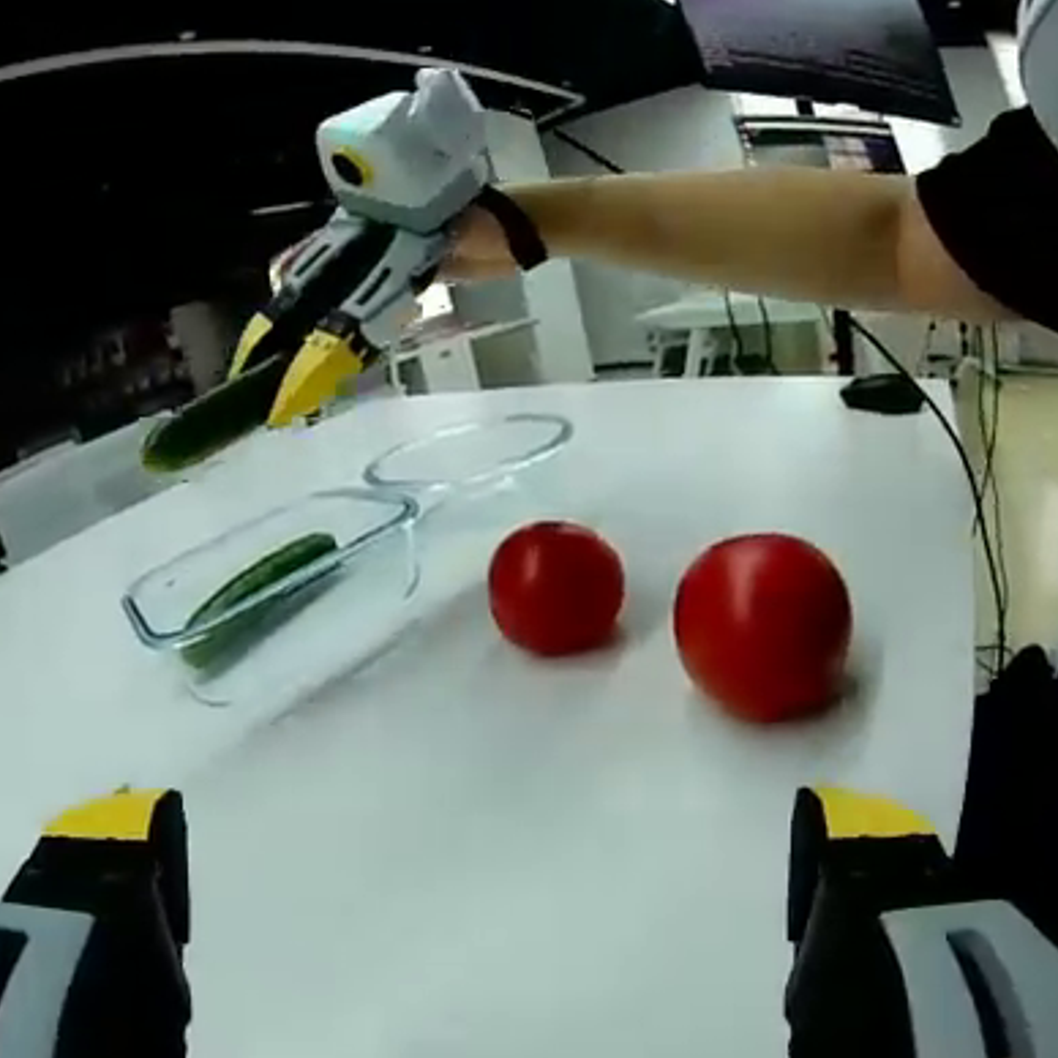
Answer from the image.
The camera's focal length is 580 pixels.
[request] Set the gripper width for the red tomato at (x=554, y=571): how wide is it? (in centimeters) Number only.
[reply] 6.4
[request] Tell me the distance from the viewpoint to the red tomato at (x=554, y=571). (in centimeters) Number only.
[reply] 26.3
[request] Give the depth of the dark green cucumber at (x=233, y=407) relative to the camera. (in centimeters) Number only.
[reply] 27.6
